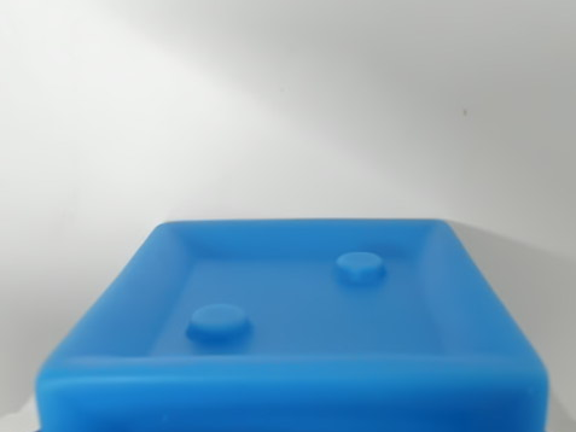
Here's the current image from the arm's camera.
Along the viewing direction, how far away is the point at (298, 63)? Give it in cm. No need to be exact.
11 centimetres
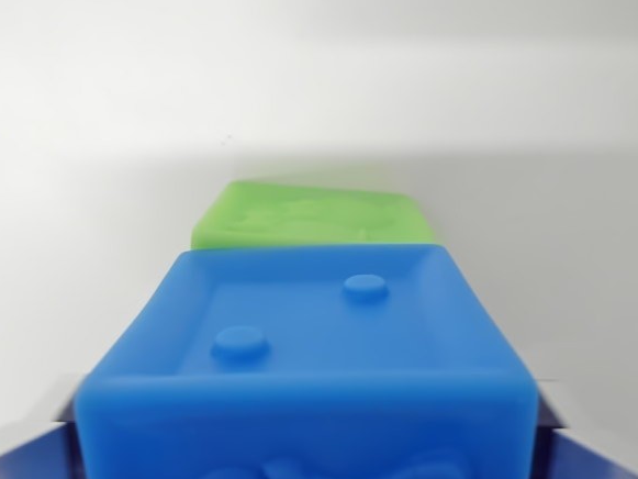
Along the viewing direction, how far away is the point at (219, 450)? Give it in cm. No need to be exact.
8 centimetres
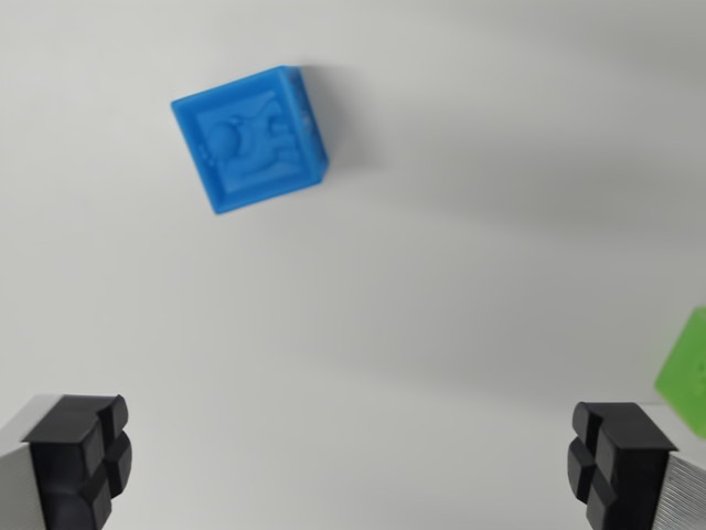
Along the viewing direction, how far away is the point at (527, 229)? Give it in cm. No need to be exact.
32 centimetres
